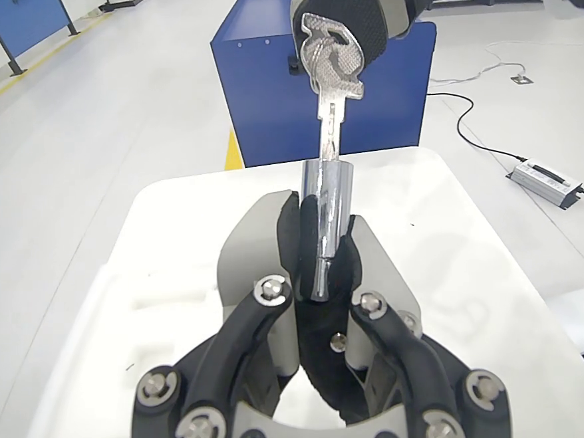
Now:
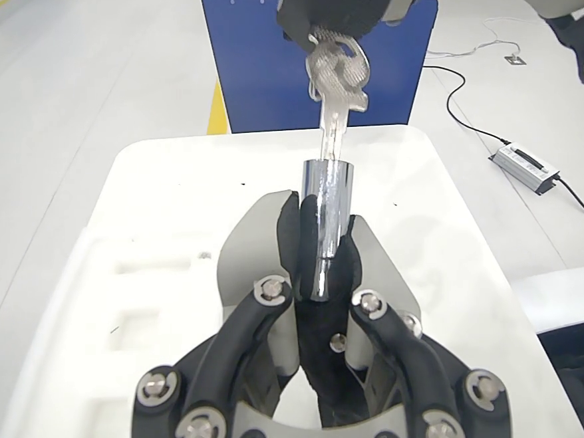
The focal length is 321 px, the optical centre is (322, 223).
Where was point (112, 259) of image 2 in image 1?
[129, 295]
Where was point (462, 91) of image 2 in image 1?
[471, 114]
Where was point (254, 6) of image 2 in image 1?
[260, 47]
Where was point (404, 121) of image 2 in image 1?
[414, 142]
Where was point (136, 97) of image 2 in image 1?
[157, 145]
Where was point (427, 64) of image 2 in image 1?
[432, 91]
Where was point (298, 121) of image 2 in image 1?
[308, 151]
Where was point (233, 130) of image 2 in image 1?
[246, 165]
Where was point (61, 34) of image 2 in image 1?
[87, 94]
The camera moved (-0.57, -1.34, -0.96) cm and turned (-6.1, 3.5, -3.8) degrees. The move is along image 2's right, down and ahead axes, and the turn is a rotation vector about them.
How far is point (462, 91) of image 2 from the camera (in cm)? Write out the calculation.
Same point in image 1: (471, 114)
Lens distortion: small
With the camera's turn undone = (471, 114) rotated by (6.1, -3.5, 3.8) degrees = (461, 88)
Shift in y = 88 − 91 = -3 px, too small to triangulate
Estimated depth ≈ 198.7 cm
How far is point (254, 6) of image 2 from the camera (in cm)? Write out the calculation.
Same point in image 1: (260, 47)
Lens distortion: too large to triangulate
Estimated depth ≈ 52.9 cm
